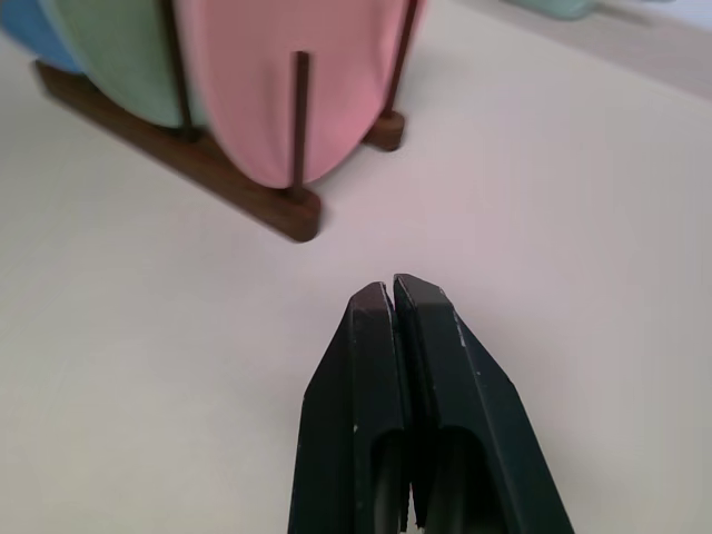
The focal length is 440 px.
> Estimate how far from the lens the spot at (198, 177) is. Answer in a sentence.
The spot at (198, 177) sits 256 mm from the camera.
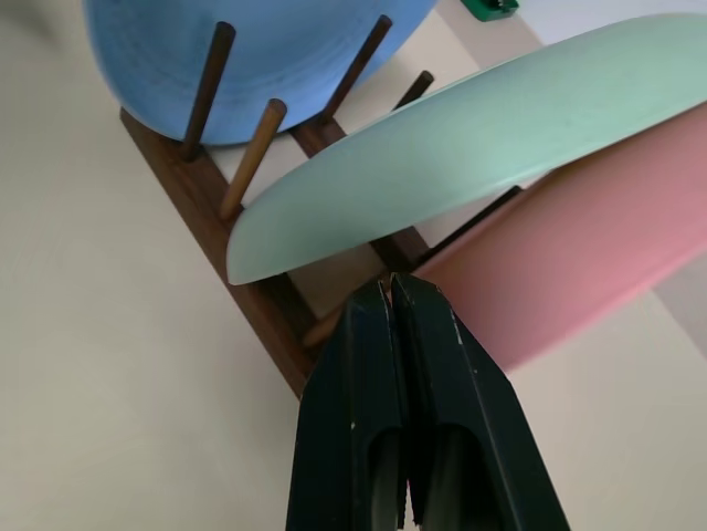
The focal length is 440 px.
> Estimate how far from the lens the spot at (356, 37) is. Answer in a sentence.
The spot at (356, 37) sits 264 mm from the camera.
